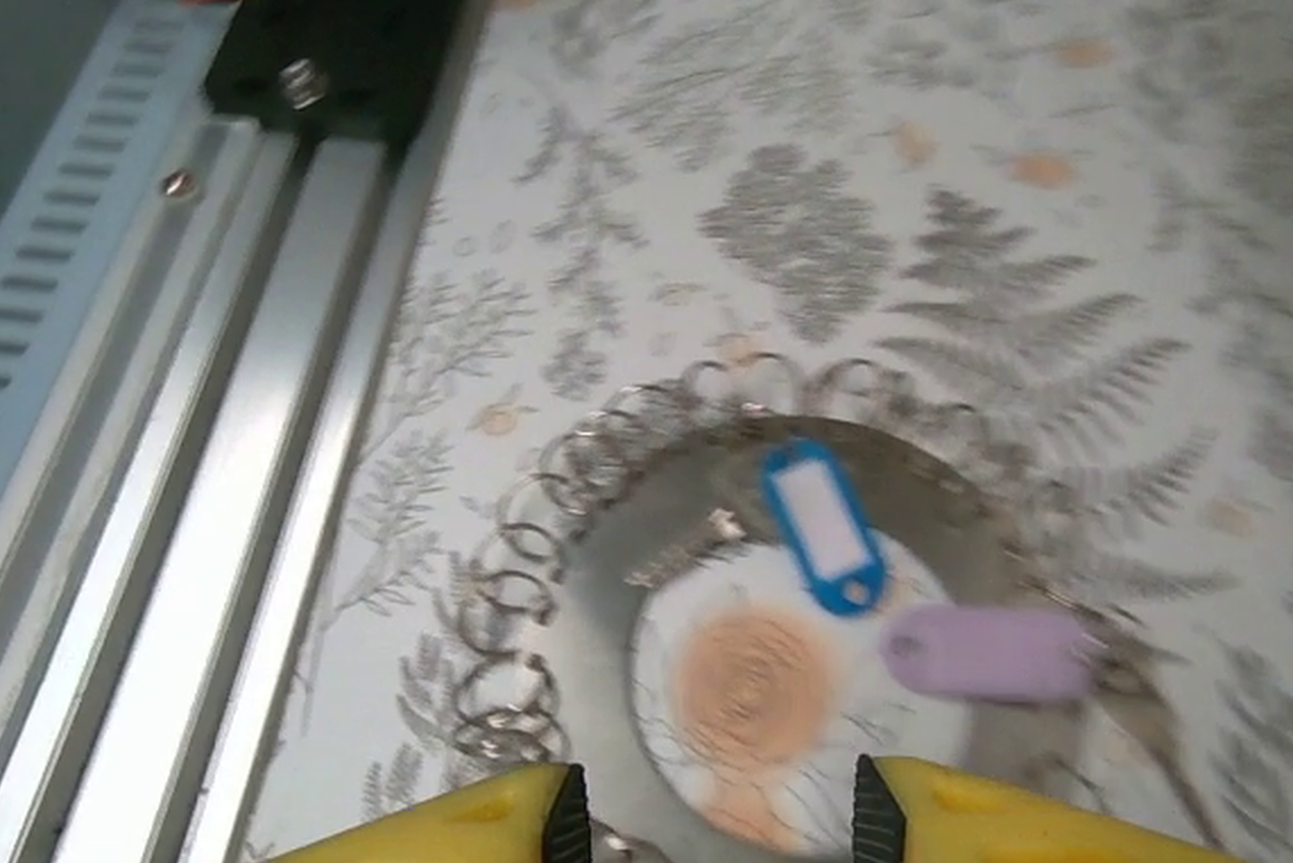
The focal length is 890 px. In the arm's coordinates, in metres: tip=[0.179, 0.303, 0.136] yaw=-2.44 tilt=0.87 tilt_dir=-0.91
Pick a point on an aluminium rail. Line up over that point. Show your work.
Aluminium rail: pixel (184, 445)
Going straight down, the gripper lands at: (691, 839)
Offset right in the image ≈ -0.141 m
Offset up in the image ≈ 0.103 m
Image right, in the arm's axes = (cos(yaw), sin(yaw)) = (cos(-2.44), sin(-2.44)) = (-0.764, -0.645)
Image up, in the arm's axes = (-sin(yaw), cos(yaw)) = (0.645, -0.764)
Move = offset right * image right + offset up * image up = -0.141 * (-0.764, -0.645) + 0.103 * (0.645, -0.764) = (0.174, 0.012) m
New position = tip + move = (0.179, 0.303) + (0.174, 0.012) = (0.353, 0.315) m
Length of the move = sqrt(0.174^2 + 0.012^2) = 0.174 m
Lined up to begin with (within 0.02 m)? 0.174 >= 0.02, so no
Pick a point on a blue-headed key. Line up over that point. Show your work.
Blue-headed key: pixel (825, 526)
Going straight down, the gripper lands at: (691, 839)
Offset right in the image ≈ 0.036 m
Offset up in the image ≈ 0.075 m
Image right, in the arm's axes = (cos(yaw), sin(yaw)) = (cos(-2.44), sin(-2.44)) = (-0.764, -0.645)
Image up, in the arm's axes = (-sin(yaw), cos(yaw)) = (0.645, -0.764)
Move = offset right * image right + offset up * image up = 0.036 * (-0.764, -0.645) + 0.075 * (0.645, -0.764) = (0.021, -0.081) m
New position = tip + move = (0.179, 0.303) + (0.021, -0.081) = (0.200, 0.222) m
Length of the move = sqrt(0.021^2 + (-0.081)^2) = 0.084 m
Lined up to begin with (within 0.02 m)? 0.084 >= 0.02, so no
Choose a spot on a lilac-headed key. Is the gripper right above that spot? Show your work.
Lilac-headed key: pixel (988, 655)
Going straight down, the gripper lands at: (691, 839)
Offset right in the image ≈ 0.076 m
Offset up in the image ≈ 0.042 m
Image right, in the arm's axes = (cos(yaw), sin(yaw)) = (cos(-2.44), sin(-2.44)) = (-0.764, -0.645)
Image up, in the arm's axes = (-sin(yaw), cos(yaw)) = (0.645, -0.764)
Move = offset right * image right + offset up * image up = 0.076 * (-0.764, -0.645) + 0.042 * (0.645, -0.764) = (-0.031, -0.081) m
New position = tip + move = (0.179, 0.303) + (-0.031, -0.081) = (0.148, 0.222) m
Length of the move = sqrt((-0.031)^2 + (-0.081)^2) = 0.087 m
Lined up (within 0.02 m)? 0.087 >= 0.02, so no
